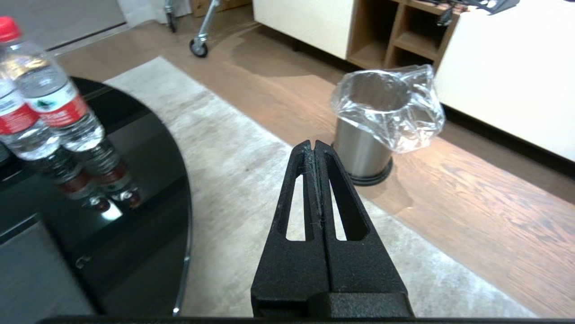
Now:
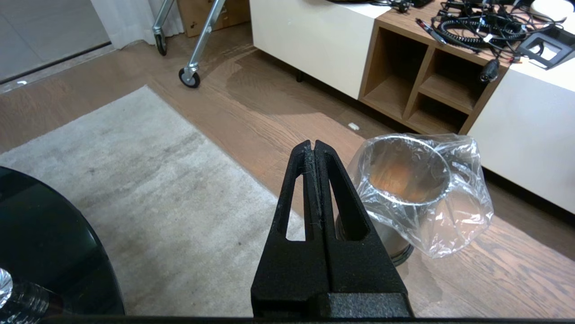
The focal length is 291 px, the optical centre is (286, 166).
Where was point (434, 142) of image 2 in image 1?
[401, 73]
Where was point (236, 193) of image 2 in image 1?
[242, 135]
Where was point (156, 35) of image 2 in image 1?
[167, 13]
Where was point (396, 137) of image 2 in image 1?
[372, 72]
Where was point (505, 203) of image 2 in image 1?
[469, 139]
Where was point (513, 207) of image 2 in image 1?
[475, 142]
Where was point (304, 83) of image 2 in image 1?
[299, 53]
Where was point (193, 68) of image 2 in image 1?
[202, 38]
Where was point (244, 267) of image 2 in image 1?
[251, 186]
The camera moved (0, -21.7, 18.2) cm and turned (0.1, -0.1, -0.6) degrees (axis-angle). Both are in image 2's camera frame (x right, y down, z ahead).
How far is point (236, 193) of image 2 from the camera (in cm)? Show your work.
Match in image 1: (242, 135)
Lens distortion: small
With the camera's turn undone = (242, 135) rotated by (-0.1, 0.1, 0.6) degrees = (243, 135)
Shift in y = 135 − 193 = -58 px
Pixels from centre = 135 − 166 = -31 px
Depth = (focal length × move down − pixels from centre × move ahead) / shift = (291 × (-21.7) − (-31) × 18.2) / (-58) = (-6314.7 − (-564.2)) / (-58) = -5750.5 / (-58) = 99.1 cm
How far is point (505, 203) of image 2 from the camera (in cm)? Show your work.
Match in image 1: (469, 139)
Lens distortion: small
With the camera's turn undone = (469, 139) rotated by (-0.1, 0.1, 0.6) degrees = (470, 141)
Shift in y = 141 − 203 = -62 px
Pixels from centre = 141 − 166 = -25 px
Depth = (focal length × move down − pixels from centre × move ahead) / shift = (291 × (-21.7) − (-25) × 18.2) / (-62) = (-6314.7 − (-455)) / (-62) = -5859.7 / (-62) = 94.5 cm
